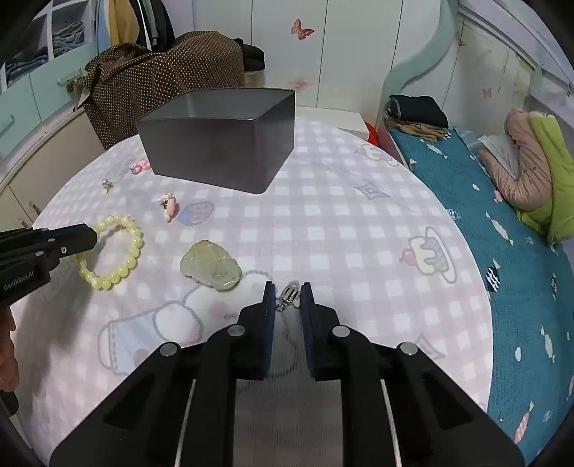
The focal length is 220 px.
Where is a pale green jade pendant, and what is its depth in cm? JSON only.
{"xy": [211, 266], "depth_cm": 13.4}
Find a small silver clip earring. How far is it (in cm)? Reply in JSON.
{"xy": [290, 293], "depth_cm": 13.1}
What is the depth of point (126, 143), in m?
0.280
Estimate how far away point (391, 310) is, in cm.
12.2
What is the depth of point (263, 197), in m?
0.186
